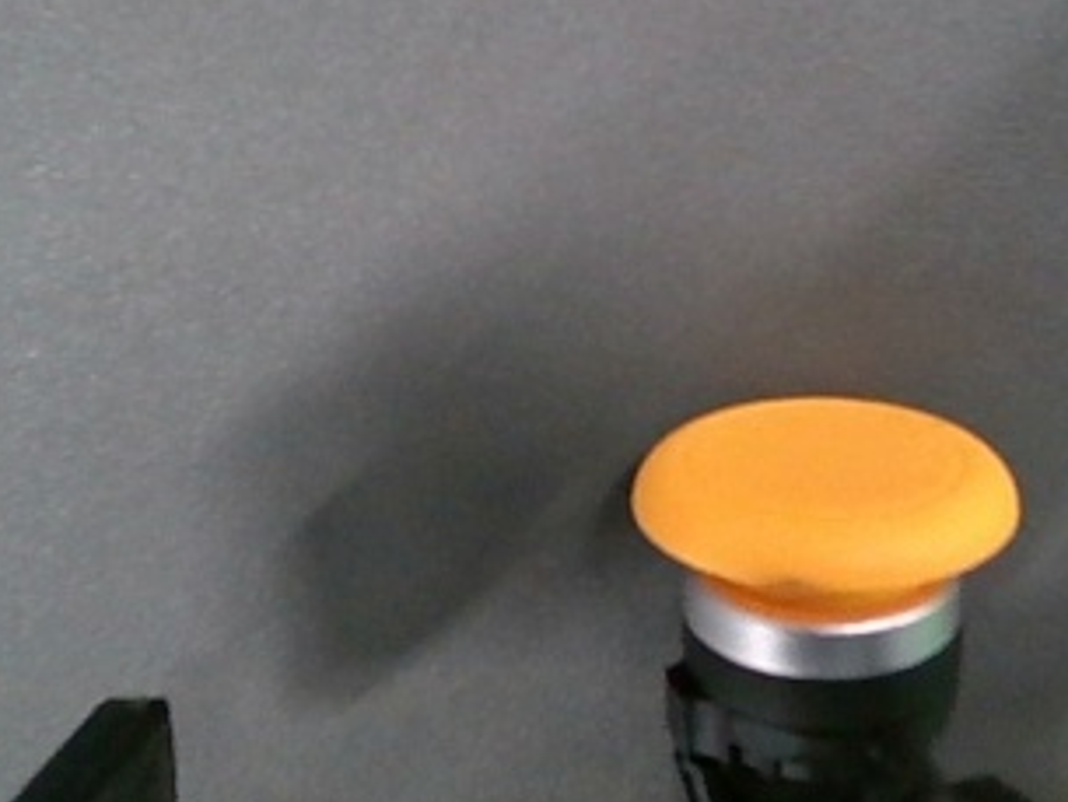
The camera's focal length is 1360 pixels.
The length of the orange-yellow-capped button at (821, 506) is about 3.7 centimetres.
